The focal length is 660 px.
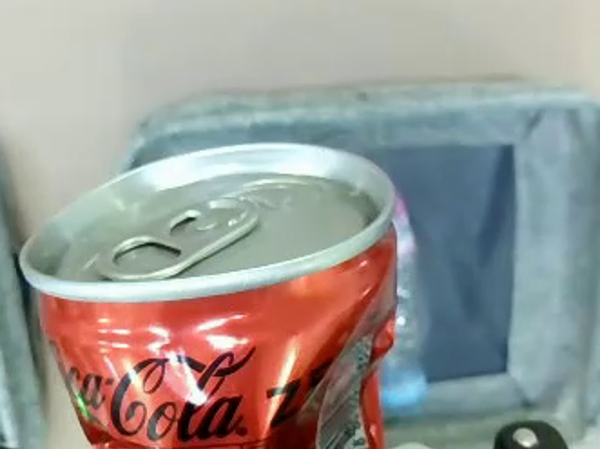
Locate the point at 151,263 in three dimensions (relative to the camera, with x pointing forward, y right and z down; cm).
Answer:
(11.5, -2.6, 0.7)

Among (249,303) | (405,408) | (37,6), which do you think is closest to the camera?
(249,303)

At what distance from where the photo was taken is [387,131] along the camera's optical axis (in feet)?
1.265

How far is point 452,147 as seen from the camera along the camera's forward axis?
1.334 ft

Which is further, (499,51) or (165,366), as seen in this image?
(499,51)

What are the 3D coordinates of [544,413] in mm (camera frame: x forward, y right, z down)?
(432, 173, 129)

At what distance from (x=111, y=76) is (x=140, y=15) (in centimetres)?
4.0

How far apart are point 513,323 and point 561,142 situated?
0.413 feet

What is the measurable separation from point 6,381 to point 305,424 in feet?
0.945

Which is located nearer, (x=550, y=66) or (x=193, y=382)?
(x=193, y=382)

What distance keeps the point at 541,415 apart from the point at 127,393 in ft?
1.316

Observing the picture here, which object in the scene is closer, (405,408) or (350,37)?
(350,37)

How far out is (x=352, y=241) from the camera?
105 millimetres

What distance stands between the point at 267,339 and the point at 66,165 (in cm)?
31.8

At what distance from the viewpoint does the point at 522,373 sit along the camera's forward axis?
0.446m

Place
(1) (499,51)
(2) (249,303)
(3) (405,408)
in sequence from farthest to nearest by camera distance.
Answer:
(3) (405,408) > (1) (499,51) > (2) (249,303)

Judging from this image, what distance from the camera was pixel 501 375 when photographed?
17.63 inches

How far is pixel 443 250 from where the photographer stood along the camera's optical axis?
1.385 ft

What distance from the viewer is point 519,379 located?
0.447 m

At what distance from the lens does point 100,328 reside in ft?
0.319

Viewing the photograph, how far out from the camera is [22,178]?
14.90 inches

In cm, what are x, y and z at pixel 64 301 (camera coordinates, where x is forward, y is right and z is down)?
(10.0, -3.7, 1.2)

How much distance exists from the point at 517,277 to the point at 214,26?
0.834 feet
